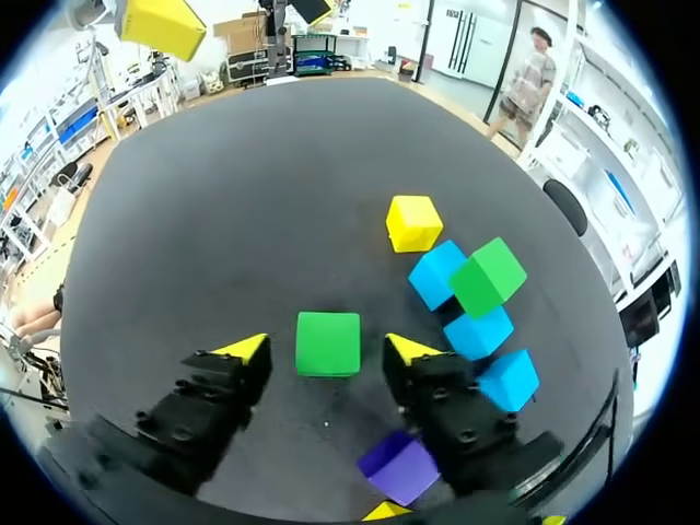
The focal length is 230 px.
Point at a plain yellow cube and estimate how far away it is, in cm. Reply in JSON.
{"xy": [415, 221], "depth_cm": 14.5}
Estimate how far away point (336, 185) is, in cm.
20.1
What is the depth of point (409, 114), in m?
0.32
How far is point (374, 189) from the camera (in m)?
0.20
